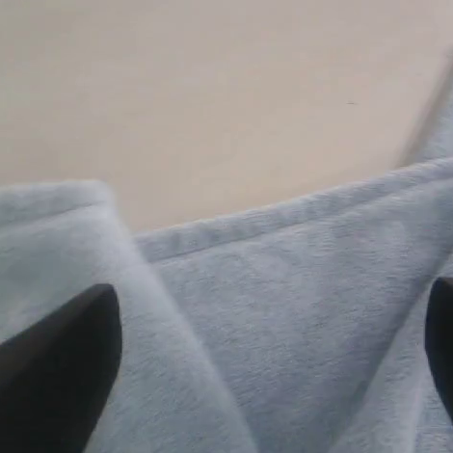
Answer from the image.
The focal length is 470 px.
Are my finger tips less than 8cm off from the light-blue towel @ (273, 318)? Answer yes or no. No
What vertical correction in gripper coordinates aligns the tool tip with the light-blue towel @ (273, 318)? Down 8.6cm
